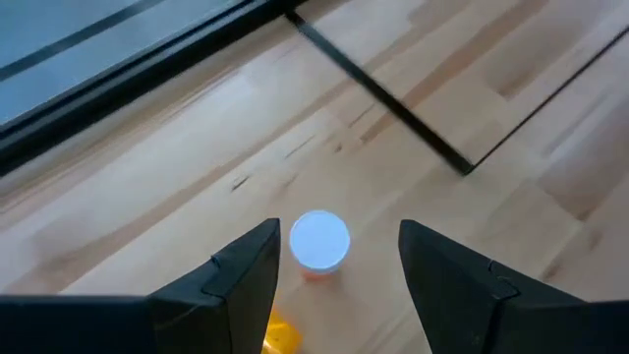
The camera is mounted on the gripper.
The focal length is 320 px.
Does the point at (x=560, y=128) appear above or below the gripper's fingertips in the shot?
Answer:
Above.
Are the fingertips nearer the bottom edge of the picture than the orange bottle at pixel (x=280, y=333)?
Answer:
No.
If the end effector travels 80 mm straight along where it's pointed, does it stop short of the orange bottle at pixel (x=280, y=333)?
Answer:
No.
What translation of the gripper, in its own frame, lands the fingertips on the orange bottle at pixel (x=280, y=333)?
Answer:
Left: 0.029 m / down: 0.079 m / forward: 0.034 m.
